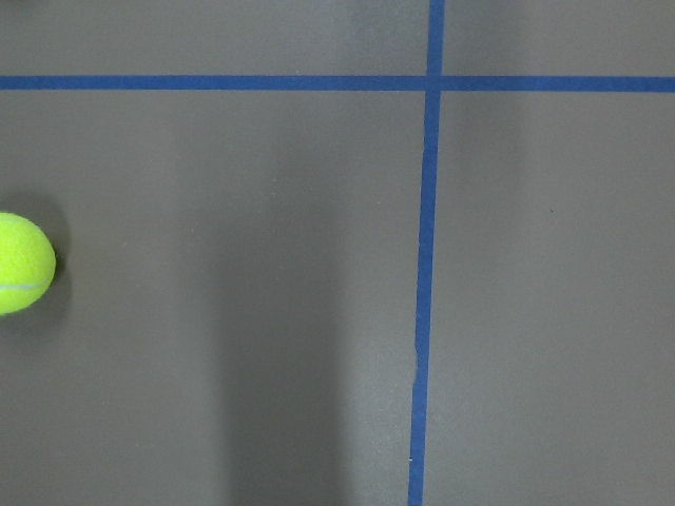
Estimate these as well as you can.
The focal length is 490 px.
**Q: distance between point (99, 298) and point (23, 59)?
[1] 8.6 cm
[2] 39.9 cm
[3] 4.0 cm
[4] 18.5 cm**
[4]

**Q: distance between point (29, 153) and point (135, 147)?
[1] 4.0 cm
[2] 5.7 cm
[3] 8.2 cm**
[3]

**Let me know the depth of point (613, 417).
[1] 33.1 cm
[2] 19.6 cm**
[1]

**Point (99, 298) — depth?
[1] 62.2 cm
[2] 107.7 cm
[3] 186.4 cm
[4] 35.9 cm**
[4]

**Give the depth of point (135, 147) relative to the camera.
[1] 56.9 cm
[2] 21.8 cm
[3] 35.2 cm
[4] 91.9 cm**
[3]

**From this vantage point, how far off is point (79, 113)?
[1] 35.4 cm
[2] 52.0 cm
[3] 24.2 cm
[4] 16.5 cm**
[1]

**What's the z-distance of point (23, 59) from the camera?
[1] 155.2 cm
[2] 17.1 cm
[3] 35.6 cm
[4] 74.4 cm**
[3]

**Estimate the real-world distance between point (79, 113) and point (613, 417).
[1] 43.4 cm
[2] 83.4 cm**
[1]

